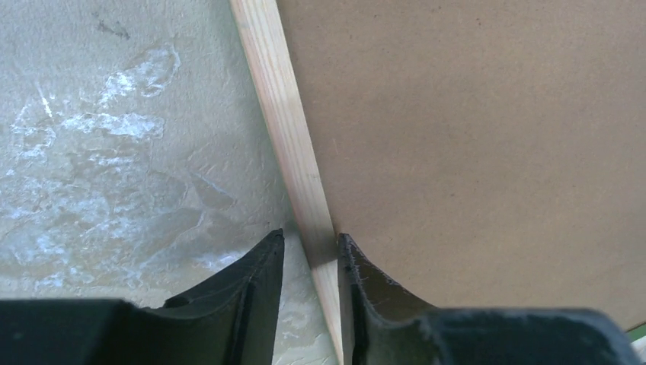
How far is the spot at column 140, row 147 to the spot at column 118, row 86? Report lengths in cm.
2.4 cm

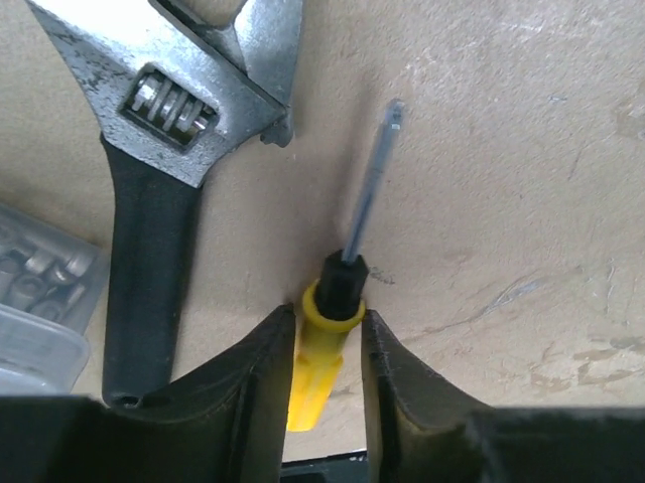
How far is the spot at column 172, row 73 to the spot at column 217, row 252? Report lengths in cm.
5.9 cm

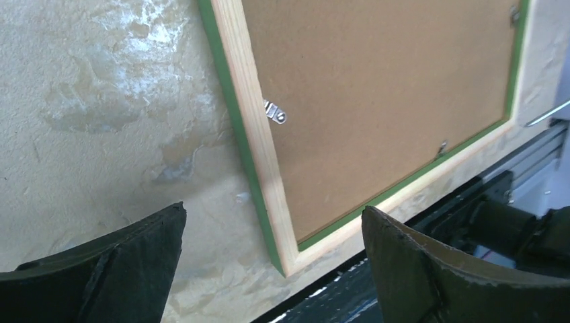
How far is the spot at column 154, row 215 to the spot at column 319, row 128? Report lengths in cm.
12.2 cm

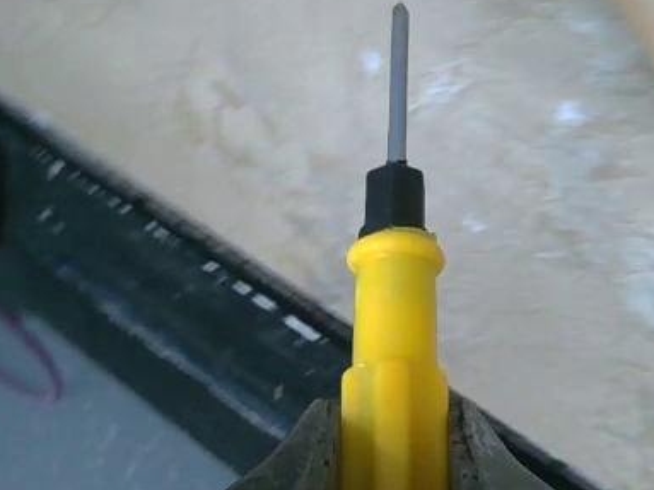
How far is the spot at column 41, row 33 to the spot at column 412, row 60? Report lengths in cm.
20.4 cm

